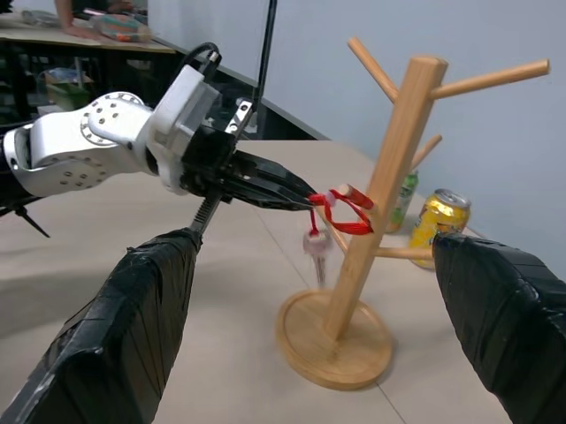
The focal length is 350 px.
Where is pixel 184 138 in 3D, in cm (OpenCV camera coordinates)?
(-5.9, -4.6, 22.1)

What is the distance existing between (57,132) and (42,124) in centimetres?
1.7

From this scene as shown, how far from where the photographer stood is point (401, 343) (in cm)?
38.5

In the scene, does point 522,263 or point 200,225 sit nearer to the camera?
point 522,263

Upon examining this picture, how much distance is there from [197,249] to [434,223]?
435 millimetres

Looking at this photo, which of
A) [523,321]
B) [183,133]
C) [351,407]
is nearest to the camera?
[523,321]

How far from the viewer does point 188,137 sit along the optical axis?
22.0 cm

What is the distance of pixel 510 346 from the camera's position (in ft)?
0.220

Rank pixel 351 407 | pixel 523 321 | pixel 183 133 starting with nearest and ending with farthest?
pixel 523 321
pixel 183 133
pixel 351 407

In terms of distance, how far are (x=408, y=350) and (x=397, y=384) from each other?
4.9 centimetres

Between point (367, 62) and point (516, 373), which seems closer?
point (516, 373)

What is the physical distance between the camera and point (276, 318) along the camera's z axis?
38.9cm

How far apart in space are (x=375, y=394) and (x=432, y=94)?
0.270 m

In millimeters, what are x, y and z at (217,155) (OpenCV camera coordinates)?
(-44, -40, 256)

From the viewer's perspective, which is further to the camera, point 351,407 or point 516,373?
point 351,407

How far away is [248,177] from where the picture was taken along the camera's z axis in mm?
265

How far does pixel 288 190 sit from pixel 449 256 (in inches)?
7.13

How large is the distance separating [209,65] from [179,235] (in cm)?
16.8

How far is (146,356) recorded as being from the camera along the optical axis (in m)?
0.067

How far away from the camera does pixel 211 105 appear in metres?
0.229

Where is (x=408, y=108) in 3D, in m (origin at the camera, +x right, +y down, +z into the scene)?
(0.094, -0.074, 0.249)

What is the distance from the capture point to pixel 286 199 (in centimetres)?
26.3

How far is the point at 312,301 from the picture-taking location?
0.393 meters
